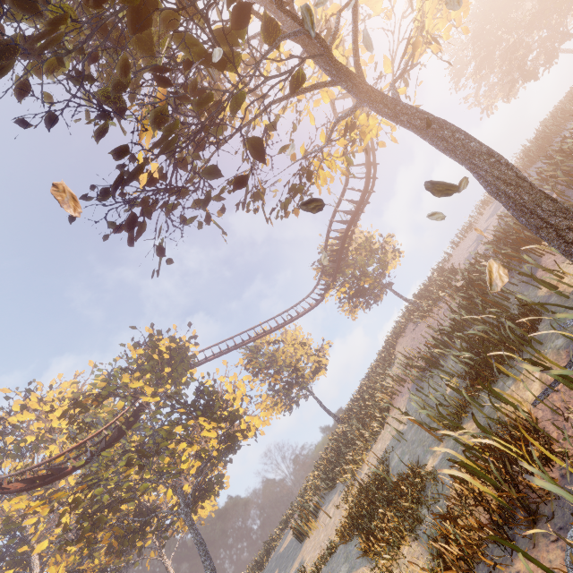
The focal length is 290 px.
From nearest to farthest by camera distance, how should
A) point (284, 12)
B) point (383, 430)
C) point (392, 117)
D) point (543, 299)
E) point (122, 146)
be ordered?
point (122, 146) → point (284, 12) → point (392, 117) → point (543, 299) → point (383, 430)

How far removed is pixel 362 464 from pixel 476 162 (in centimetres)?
1589

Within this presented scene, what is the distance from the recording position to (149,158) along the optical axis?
5.41 m

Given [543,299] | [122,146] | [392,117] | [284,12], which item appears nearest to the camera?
[122,146]

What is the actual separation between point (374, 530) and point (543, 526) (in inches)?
195

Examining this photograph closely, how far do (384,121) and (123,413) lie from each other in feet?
76.9

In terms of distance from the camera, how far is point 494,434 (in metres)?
5.12

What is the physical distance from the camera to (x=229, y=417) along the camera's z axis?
20.9 metres

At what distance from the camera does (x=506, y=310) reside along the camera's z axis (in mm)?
9336

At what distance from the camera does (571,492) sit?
11.4ft

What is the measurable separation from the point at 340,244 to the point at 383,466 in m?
15.8

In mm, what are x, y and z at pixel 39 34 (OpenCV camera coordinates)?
(-2453, -2507, 2850)

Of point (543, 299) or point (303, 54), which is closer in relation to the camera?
point (303, 54)

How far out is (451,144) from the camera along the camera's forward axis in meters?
4.86

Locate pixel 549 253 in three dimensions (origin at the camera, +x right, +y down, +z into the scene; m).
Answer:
(8.36, -1.04, 9.12)

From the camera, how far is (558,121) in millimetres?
23375

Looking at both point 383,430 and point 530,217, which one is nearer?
point 530,217

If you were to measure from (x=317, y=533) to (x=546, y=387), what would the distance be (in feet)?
50.5

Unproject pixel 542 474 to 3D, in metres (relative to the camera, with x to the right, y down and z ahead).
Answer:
(3.00, 2.21, 3.37)

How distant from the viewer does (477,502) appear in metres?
4.98

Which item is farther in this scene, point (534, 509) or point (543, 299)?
point (543, 299)

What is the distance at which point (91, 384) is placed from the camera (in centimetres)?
2091

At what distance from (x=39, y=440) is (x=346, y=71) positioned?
42588 mm
